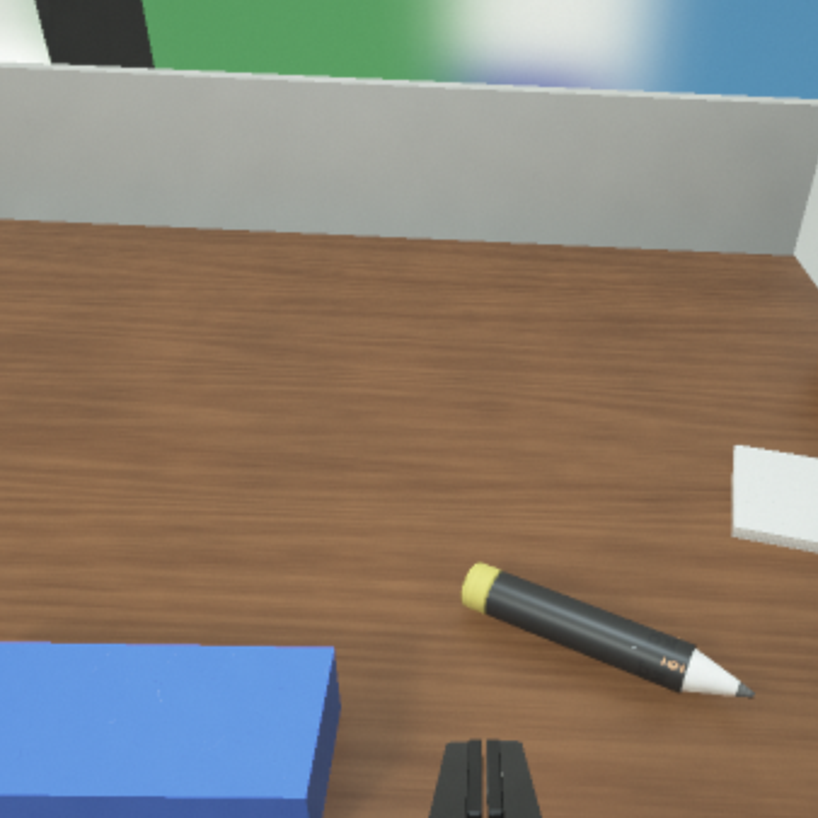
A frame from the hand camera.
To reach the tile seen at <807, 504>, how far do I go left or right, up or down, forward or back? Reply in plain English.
The fingertips will meet the tile seen at <807, 504> after a gripper-frame move of 15.2 cm to the right, 0.9 cm up and 22.8 cm forward.

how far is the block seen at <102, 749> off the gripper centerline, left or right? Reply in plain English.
To line the gripper up with the block seen at <102, 749>, it needs to move 10.9 cm to the left.

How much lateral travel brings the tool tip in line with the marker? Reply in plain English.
Taken left-right from the claw, the marker is located 4.2 cm to the right.

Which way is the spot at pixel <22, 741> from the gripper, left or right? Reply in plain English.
To line up with the spot at pixel <22, 741>, the gripper must shift left.

